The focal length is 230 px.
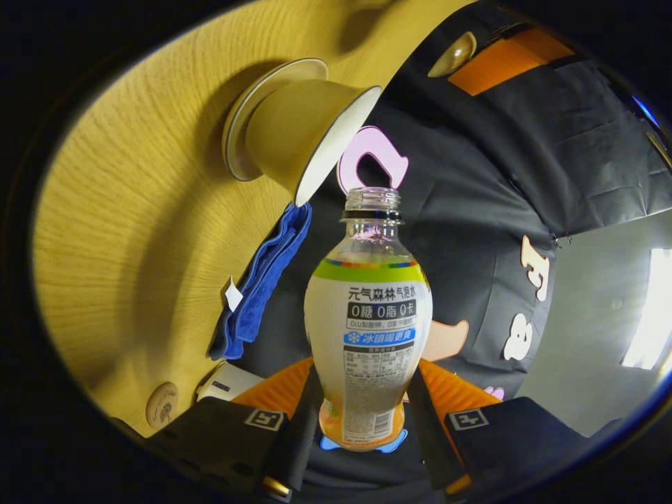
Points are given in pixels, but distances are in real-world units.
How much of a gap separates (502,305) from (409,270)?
0.991m

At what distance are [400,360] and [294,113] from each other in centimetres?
13.2

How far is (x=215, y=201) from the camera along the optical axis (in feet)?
0.492

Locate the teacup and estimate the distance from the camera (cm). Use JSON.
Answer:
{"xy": [302, 132], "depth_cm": 8.0}

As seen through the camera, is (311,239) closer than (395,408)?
No

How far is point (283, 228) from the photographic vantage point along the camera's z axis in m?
0.395

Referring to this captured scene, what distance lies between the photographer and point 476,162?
2.413 ft

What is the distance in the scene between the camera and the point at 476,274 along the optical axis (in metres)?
0.760

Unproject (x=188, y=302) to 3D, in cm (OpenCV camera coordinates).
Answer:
(-14.2, 5.2, 17.7)

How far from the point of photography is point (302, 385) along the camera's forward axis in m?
0.096

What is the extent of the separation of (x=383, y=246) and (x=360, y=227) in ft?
0.049

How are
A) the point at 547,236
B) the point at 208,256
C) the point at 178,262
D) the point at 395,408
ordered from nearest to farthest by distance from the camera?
1. the point at 395,408
2. the point at 178,262
3. the point at 208,256
4. the point at 547,236

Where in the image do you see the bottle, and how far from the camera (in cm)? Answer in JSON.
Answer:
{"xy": [368, 321], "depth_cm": 8.2}

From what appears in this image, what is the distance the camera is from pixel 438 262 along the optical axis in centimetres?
74.5

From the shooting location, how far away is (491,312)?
745 mm

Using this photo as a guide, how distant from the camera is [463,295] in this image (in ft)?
2.403

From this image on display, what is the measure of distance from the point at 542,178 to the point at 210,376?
1.338m

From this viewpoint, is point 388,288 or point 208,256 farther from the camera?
point 208,256

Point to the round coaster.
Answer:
(162, 404)

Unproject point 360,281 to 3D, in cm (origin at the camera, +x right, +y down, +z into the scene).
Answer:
(1.0, 1.3, 8.6)
